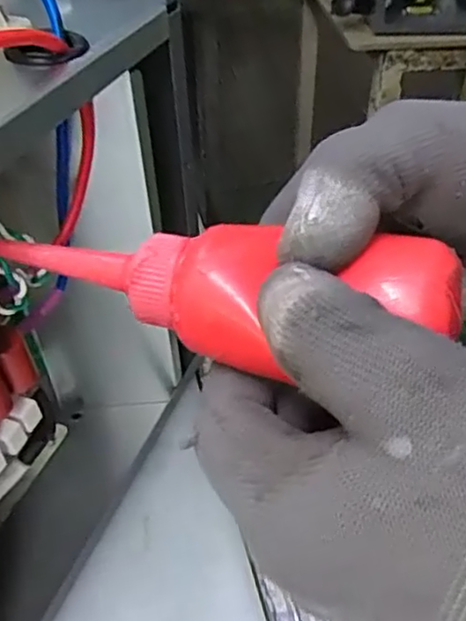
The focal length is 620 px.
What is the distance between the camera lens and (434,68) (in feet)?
3.21

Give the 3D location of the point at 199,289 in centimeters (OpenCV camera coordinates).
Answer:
(-0.9, -0.6, 18.0)

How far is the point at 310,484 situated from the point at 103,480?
10.87 inches

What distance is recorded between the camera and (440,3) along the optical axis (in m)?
0.99

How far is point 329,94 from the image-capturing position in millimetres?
1619

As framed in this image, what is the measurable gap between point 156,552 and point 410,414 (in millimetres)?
269

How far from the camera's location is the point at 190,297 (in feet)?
0.60

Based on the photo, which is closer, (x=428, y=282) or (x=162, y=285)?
(x=428, y=282)

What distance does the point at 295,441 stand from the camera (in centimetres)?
15.1

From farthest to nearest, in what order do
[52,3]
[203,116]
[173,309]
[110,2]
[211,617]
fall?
1. [203,116]
2. [211,617]
3. [110,2]
4. [52,3]
5. [173,309]

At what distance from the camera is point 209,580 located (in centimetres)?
34.1

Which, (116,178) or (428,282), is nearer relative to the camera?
(428,282)

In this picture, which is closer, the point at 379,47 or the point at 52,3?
the point at 52,3

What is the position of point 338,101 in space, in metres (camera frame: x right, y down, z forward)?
(0.288, -0.567, 1.623)

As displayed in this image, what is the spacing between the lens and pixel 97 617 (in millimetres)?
333

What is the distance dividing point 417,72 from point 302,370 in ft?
3.20

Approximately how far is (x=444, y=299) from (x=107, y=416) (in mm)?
304

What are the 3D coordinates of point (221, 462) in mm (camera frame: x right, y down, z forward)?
(-2, 39, 161)

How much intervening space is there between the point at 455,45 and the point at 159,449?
874mm

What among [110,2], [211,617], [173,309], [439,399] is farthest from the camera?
[211,617]

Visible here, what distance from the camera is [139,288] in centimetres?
19.3

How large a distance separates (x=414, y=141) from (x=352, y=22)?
2.984 ft

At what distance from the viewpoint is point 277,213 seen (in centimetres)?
22.2
